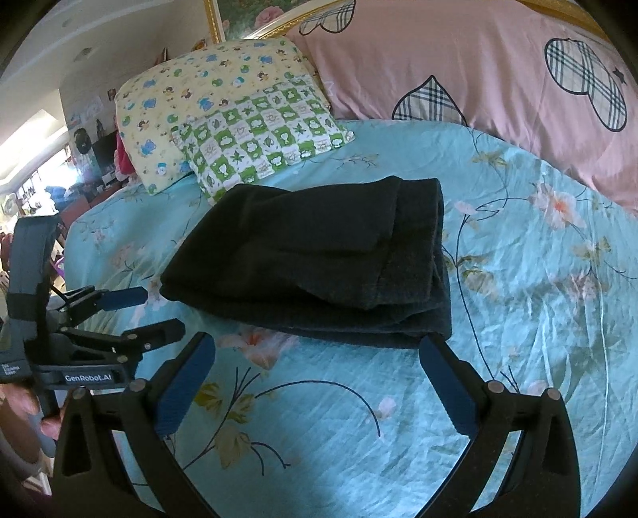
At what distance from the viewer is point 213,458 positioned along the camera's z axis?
0.387 ft

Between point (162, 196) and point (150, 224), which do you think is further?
point (162, 196)

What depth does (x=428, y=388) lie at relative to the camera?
0.456ft

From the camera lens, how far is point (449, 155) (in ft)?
1.150

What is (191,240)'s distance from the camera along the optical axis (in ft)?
0.744

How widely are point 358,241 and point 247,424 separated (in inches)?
5.95

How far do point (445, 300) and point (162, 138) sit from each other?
0.580 metres

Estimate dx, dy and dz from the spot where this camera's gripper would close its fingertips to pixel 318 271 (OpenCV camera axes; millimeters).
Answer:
(0, -30, 28)

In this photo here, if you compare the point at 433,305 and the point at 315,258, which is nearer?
the point at 433,305

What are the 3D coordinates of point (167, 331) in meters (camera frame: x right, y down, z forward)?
(-0.113, 0.053, 0.156)

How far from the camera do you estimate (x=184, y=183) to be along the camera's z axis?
0.520 m

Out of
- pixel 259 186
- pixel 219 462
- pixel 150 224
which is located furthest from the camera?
pixel 150 224

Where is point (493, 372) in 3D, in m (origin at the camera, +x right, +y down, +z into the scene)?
(0.129, 0.081, 0.131)

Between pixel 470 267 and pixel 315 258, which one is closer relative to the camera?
pixel 315 258

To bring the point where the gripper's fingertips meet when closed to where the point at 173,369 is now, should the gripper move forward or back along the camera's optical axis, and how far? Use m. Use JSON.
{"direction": "back", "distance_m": 0.056}

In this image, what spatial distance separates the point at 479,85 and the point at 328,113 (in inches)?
13.33

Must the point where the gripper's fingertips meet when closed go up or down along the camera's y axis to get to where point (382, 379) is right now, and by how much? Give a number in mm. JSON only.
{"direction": "down", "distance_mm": 45}

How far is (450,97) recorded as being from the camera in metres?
0.347

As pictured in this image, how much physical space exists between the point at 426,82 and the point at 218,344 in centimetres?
55.7

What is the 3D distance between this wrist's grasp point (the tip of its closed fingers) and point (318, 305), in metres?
0.029

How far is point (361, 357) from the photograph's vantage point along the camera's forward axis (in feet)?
0.553

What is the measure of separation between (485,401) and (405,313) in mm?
82

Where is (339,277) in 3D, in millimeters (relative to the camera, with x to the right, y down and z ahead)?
(14, 10, 149)

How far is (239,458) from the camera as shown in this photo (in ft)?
0.389

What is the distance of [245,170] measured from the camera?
0.438 metres

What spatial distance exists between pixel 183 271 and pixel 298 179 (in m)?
0.271

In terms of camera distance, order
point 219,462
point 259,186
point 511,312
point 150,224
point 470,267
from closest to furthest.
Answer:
point 219,462 → point 511,312 → point 470,267 → point 259,186 → point 150,224
